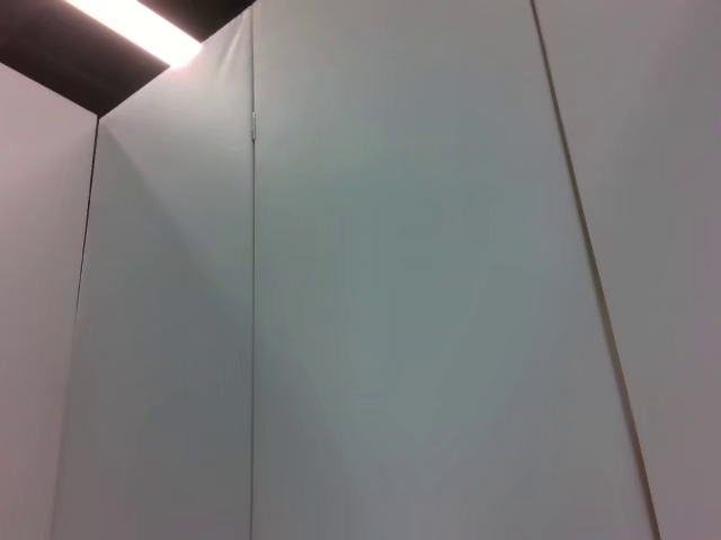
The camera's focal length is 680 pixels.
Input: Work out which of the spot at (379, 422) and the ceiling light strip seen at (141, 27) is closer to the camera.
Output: From the camera's viewpoint, the closer of the spot at (379, 422) and the ceiling light strip seen at (141, 27) is the spot at (379, 422).
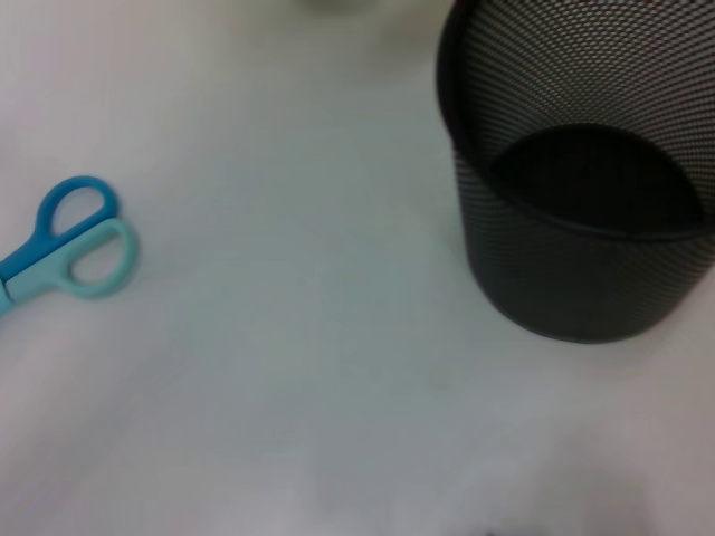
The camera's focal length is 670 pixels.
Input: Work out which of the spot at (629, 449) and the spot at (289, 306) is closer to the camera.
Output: From the camera's viewpoint, the closer of the spot at (629, 449) and the spot at (289, 306) is the spot at (629, 449).
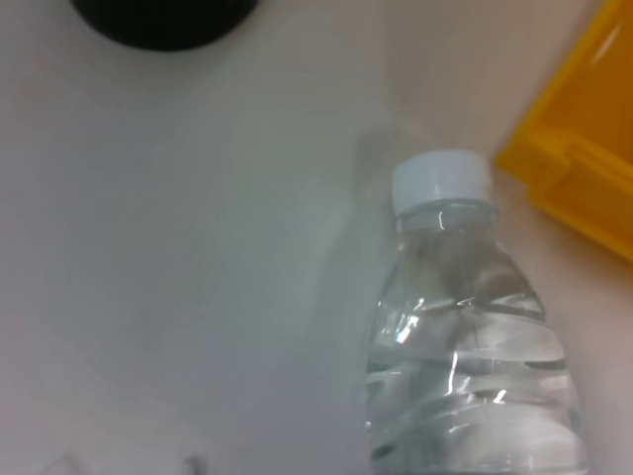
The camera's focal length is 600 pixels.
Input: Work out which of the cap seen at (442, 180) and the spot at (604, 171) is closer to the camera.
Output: From the camera's viewpoint, the closer of the cap seen at (442, 180) and the spot at (604, 171) is the spot at (604, 171).
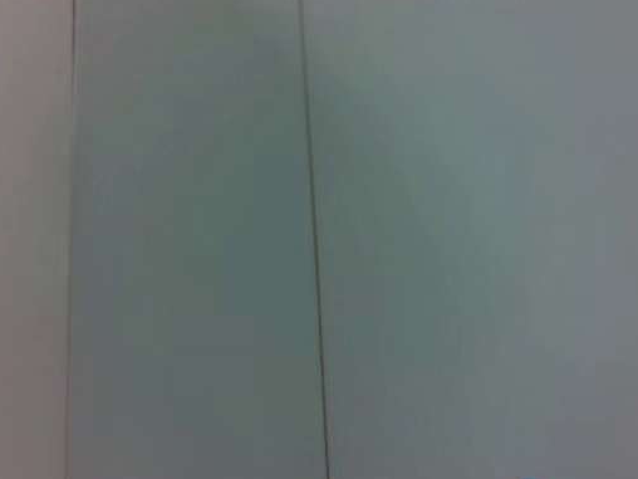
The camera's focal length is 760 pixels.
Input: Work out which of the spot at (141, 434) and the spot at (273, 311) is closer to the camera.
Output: From the camera's viewpoint, the closer of the spot at (141, 434) and the spot at (273, 311) is the spot at (273, 311).
